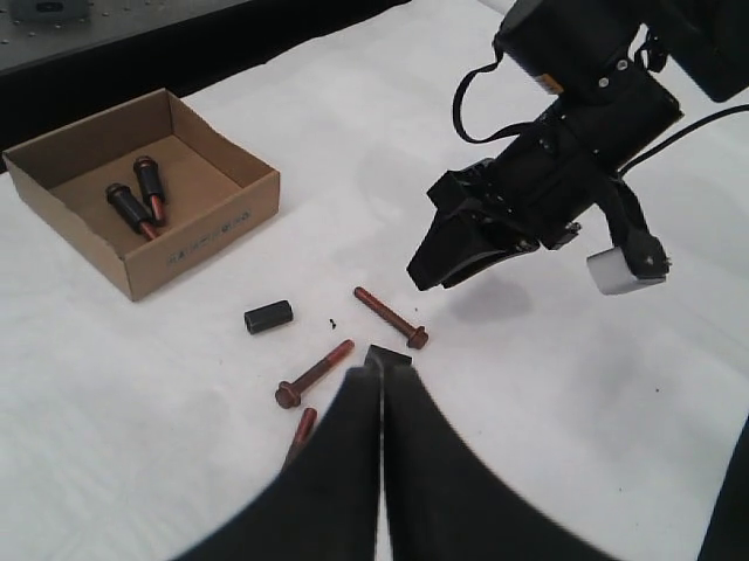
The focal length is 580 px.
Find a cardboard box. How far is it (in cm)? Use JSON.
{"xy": [102, 139], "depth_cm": 50.3}
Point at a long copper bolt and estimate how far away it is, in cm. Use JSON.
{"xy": [417, 336], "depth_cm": 44.4}
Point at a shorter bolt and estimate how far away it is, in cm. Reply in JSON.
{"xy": [306, 421], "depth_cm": 39.1}
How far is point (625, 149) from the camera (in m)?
0.315
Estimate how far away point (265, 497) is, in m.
0.072
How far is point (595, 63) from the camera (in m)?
0.296
